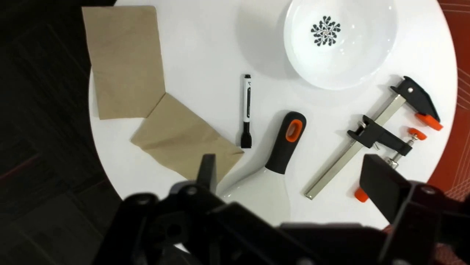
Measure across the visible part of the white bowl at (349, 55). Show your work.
Real size ≈ 14.9 cm
Edge pixels: (284, 45), (393, 45)
Apparent size = 393 - 284 = 109 px
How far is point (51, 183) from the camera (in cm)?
118.7
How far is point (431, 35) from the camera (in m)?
0.421
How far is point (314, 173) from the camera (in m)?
0.491
